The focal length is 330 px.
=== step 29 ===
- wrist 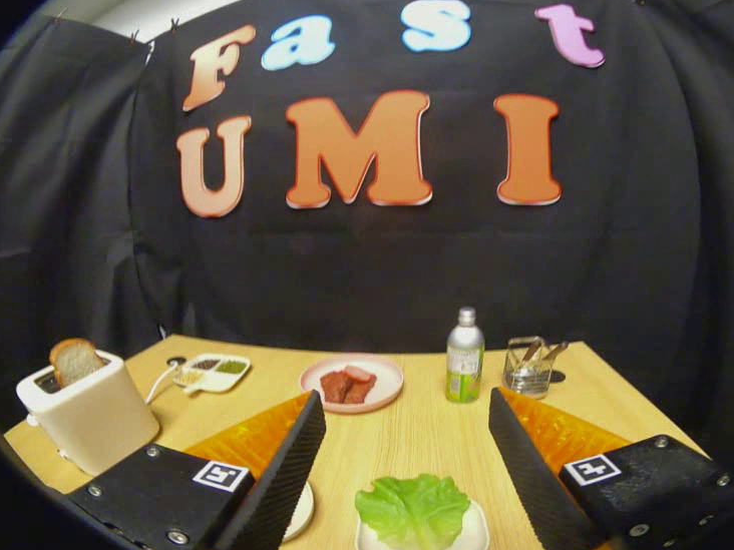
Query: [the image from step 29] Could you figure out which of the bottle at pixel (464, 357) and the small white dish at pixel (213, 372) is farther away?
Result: the small white dish
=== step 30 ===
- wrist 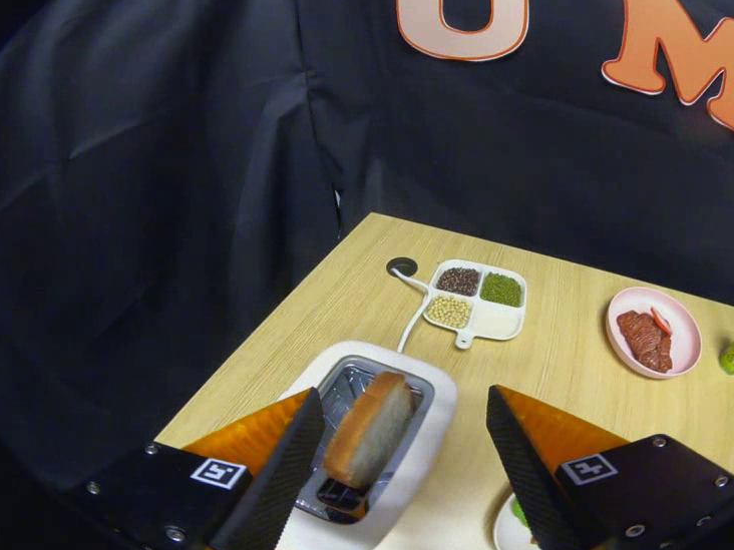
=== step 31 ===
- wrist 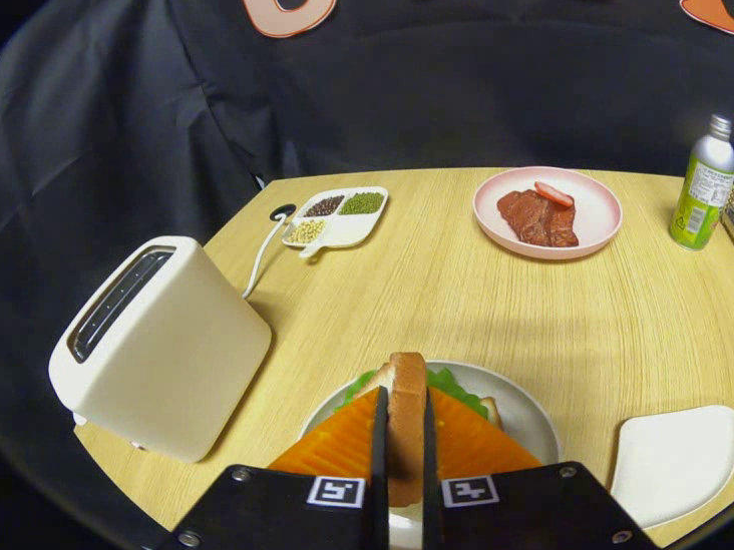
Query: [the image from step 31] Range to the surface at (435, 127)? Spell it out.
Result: sixty-one centimetres
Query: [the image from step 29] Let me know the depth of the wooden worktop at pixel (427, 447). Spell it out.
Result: forty-two centimetres
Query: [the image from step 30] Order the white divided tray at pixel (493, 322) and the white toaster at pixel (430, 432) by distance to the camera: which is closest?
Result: the white toaster
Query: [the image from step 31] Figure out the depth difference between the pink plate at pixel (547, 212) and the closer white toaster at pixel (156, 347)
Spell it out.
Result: fourteen centimetres
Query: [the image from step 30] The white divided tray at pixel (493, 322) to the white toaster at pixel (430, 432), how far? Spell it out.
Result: twenty-nine centimetres
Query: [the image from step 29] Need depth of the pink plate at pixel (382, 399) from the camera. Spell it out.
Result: fifty-three centimetres
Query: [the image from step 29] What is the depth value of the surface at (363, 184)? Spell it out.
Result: seventy-six centimetres
